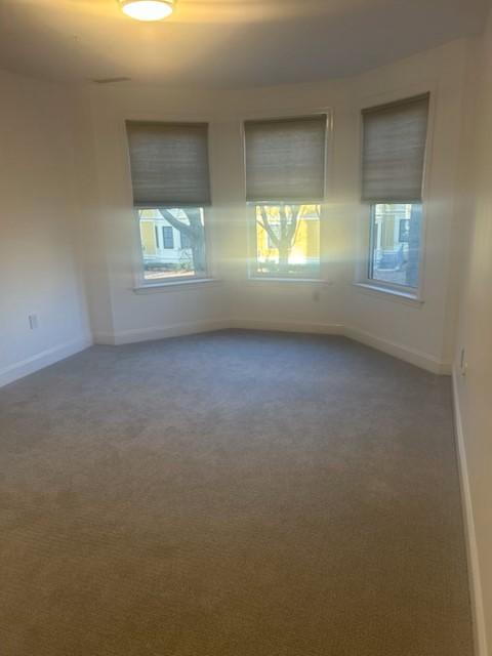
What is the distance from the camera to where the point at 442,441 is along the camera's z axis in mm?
2918

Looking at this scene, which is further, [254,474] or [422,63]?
[422,63]

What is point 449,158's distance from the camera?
3703mm

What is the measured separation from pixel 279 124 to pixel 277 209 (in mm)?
852

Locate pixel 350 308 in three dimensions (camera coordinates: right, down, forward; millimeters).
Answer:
(1105, -212, 5023)

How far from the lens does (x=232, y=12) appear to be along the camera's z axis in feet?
9.37

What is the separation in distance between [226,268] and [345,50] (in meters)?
2.47

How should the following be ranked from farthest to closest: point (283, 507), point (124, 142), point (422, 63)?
point (124, 142), point (422, 63), point (283, 507)

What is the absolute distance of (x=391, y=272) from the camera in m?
4.59

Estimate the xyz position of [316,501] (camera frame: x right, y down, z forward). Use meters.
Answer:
(0.35, 0.88, 2.39)

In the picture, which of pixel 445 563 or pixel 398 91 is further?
pixel 398 91

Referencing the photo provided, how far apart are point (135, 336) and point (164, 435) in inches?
88.0

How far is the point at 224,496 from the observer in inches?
96.4

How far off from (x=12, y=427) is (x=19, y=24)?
103 inches

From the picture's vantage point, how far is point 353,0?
271 cm

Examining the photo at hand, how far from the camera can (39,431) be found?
3.21 meters

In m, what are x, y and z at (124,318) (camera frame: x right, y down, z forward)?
(-1.30, -0.10, 5.07)

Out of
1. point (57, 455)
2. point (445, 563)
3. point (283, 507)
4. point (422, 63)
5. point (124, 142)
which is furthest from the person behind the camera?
point (124, 142)

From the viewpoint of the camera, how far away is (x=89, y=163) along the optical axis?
15.3 ft

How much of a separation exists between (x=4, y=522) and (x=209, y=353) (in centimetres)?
264

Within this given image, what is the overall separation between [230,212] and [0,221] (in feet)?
7.49

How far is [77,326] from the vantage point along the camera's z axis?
4.93m

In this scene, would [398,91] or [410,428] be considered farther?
[398,91]
